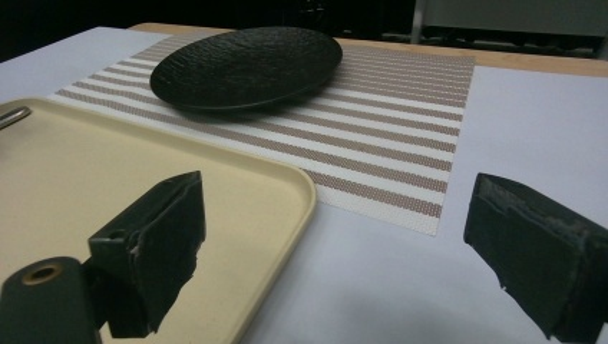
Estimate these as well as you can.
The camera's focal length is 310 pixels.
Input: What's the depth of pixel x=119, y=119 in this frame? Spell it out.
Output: eleven inches
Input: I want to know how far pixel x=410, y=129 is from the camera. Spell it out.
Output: ten inches
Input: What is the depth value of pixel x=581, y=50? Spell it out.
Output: sixty-one inches
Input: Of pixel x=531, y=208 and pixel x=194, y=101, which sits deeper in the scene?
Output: pixel x=194, y=101
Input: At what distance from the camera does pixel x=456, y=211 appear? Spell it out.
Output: eight inches
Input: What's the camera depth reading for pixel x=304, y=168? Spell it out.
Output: nine inches
